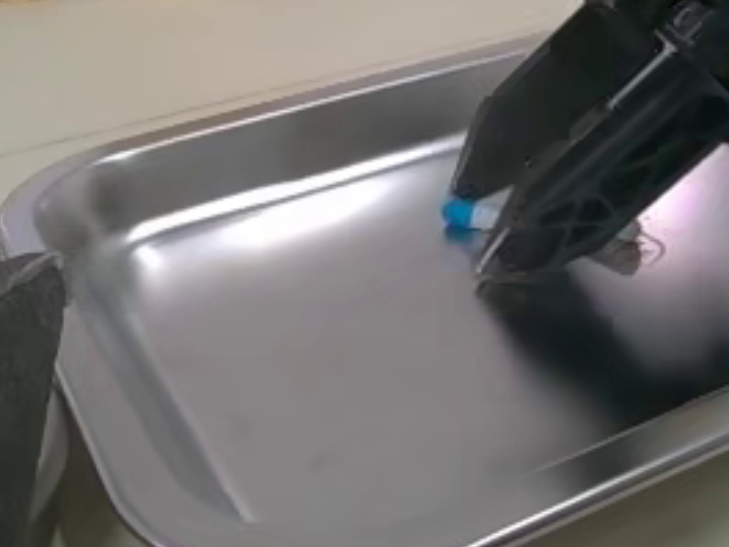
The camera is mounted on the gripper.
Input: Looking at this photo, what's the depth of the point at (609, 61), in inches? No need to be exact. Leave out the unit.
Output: 11
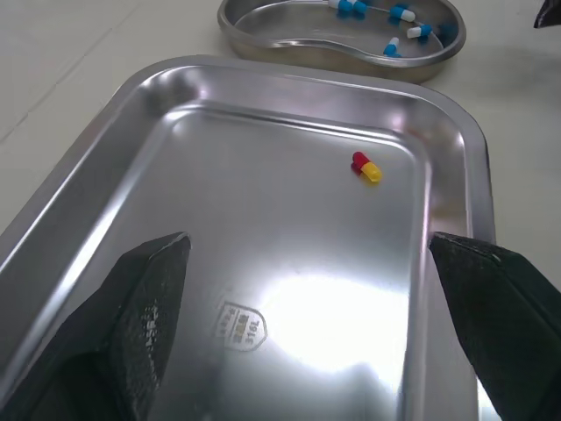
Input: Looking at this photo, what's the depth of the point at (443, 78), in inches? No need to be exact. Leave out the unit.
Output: 10
